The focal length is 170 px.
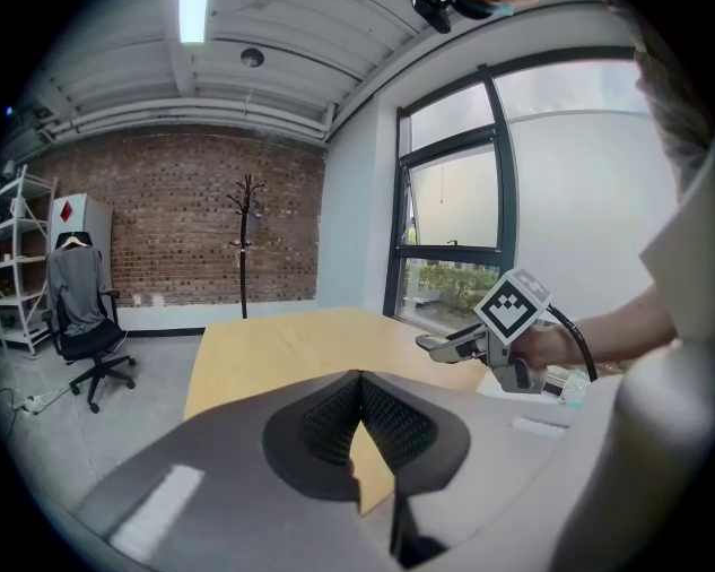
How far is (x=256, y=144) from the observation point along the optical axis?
1538mm

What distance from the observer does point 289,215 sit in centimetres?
197.7

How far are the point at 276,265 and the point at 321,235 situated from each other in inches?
27.48

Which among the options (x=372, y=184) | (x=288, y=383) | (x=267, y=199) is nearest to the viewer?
(x=288, y=383)

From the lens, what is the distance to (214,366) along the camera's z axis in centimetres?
26.6

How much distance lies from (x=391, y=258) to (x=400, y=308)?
49.7 centimetres

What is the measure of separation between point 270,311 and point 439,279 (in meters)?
1.980

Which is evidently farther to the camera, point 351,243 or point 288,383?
point 351,243

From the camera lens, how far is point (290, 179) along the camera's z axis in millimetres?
1882

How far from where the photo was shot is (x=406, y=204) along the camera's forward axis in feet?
4.648

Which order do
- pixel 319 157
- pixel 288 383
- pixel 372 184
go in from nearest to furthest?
pixel 288 383
pixel 372 184
pixel 319 157

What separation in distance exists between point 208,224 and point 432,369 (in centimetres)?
230.9

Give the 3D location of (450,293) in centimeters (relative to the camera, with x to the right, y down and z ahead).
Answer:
(71.2, 5.6, 121.7)

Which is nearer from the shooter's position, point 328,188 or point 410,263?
point 410,263

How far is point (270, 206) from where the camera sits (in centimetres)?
182.2

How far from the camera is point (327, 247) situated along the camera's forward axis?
2.039 meters

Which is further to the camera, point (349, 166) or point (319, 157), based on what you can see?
point (319, 157)

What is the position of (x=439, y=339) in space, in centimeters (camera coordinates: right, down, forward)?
(16.3, 10.6, 30.9)

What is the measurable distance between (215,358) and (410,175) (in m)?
1.764

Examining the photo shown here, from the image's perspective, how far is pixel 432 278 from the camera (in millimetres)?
1349

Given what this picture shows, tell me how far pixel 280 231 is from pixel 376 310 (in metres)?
1.506

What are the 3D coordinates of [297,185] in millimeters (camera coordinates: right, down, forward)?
(-771, -1296, 1951)

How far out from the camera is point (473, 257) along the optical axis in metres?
0.947
